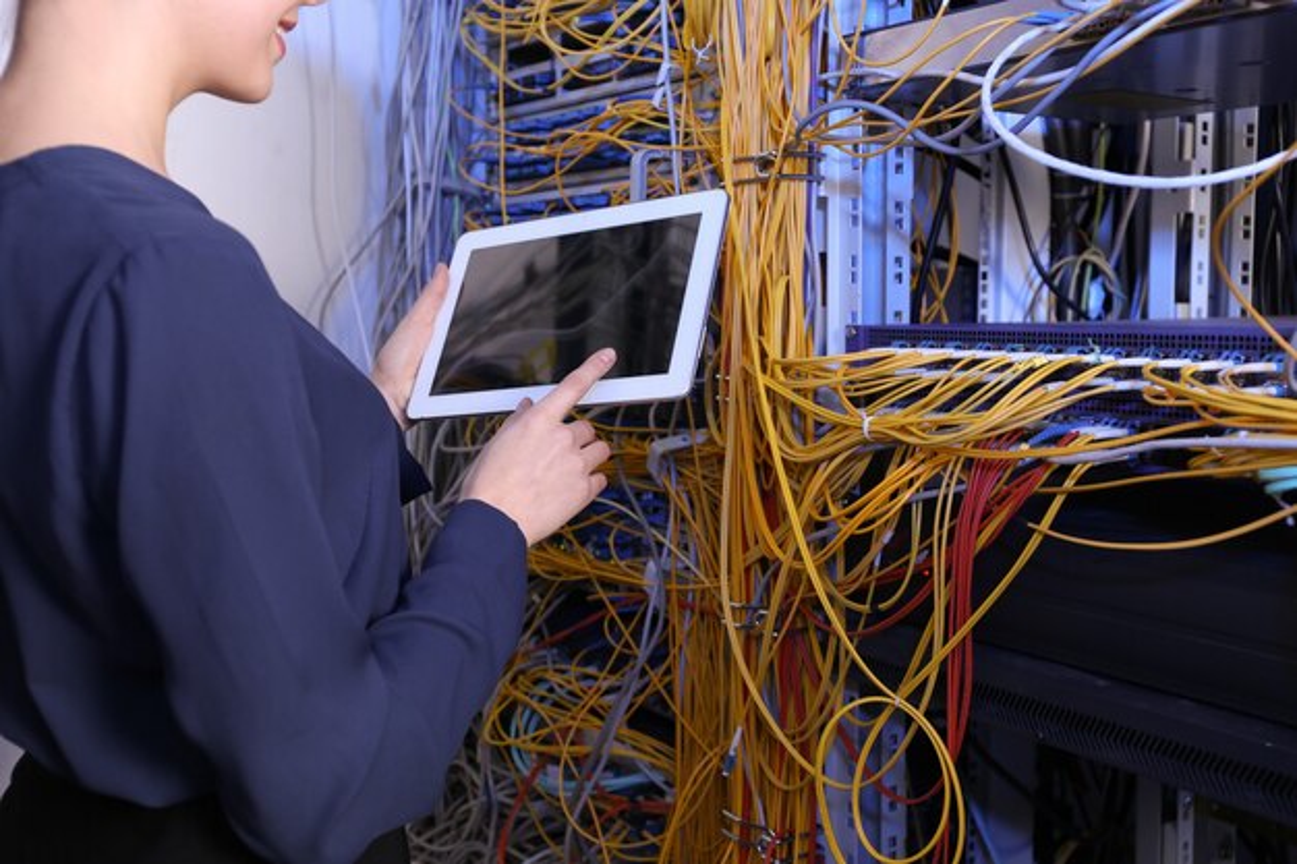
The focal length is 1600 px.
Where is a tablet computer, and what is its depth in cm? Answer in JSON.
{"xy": [574, 307], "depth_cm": 136.8}
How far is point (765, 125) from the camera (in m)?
1.400
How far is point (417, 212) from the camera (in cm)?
187.4
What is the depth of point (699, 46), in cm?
149.1
